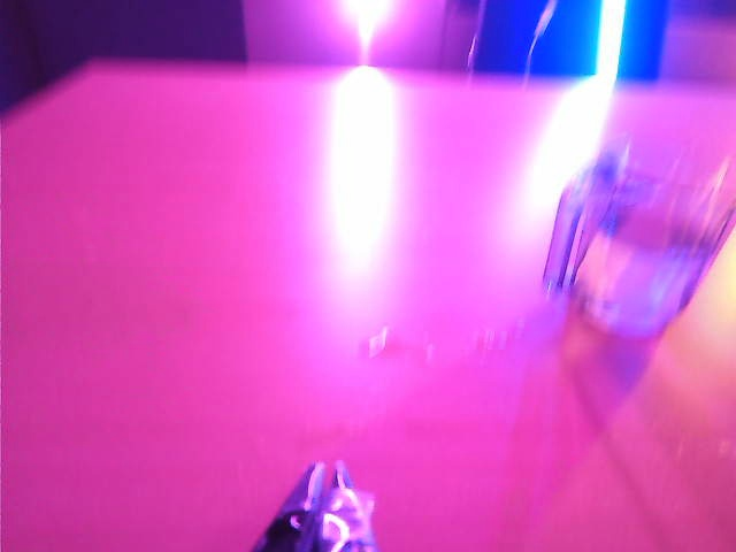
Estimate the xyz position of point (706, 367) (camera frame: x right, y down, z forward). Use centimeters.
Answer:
(19.1, 5.2, 30.5)

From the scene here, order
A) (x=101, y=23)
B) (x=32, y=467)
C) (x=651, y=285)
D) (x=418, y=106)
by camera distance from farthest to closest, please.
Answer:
(x=101, y=23) > (x=418, y=106) > (x=651, y=285) > (x=32, y=467)

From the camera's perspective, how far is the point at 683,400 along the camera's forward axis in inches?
11.11

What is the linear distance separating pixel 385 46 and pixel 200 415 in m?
1.35

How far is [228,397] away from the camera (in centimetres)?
26.7

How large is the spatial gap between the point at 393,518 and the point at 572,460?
0.296 ft

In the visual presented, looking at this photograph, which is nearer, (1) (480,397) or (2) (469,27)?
(1) (480,397)

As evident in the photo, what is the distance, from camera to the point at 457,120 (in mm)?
657

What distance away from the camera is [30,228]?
0.39 m

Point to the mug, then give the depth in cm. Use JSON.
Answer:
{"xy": [641, 257], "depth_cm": 29.3}

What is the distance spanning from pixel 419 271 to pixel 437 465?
0.16 metres

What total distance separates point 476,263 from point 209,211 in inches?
8.65

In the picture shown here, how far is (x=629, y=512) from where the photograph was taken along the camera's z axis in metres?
0.23

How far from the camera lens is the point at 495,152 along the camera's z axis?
22.65 inches

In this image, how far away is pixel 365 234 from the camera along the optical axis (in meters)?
0.41

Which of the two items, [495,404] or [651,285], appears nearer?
[495,404]

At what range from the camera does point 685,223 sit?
0.28m

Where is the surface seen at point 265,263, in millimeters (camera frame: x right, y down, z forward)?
(-80, -10, 370)
